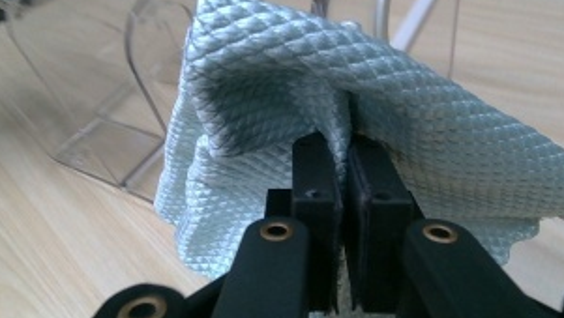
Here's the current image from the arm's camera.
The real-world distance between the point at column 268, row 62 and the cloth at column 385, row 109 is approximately 0.028 metres.
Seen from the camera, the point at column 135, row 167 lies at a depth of 0.275 metres.
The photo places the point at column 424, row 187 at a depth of 0.103 metres.
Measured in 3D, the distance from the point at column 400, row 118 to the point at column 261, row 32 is 0.036 metres.
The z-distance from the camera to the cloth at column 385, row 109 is 0.090 metres.
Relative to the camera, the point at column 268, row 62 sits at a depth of 0.084 metres.
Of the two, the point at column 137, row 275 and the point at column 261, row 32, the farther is the point at column 137, row 275.
